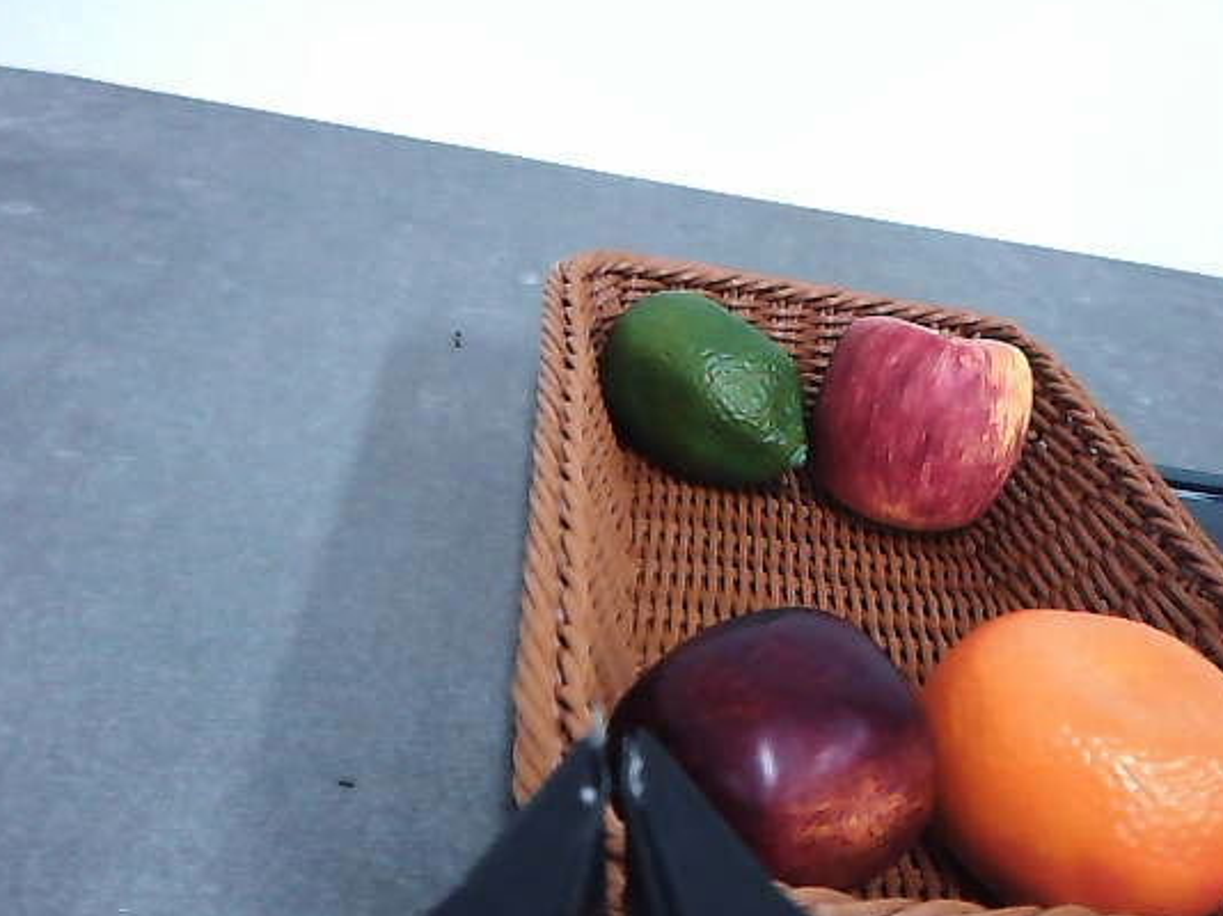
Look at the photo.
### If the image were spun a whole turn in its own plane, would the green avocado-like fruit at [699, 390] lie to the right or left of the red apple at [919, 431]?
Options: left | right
left

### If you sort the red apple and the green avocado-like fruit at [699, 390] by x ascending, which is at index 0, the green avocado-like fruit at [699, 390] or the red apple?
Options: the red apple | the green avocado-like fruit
the green avocado-like fruit

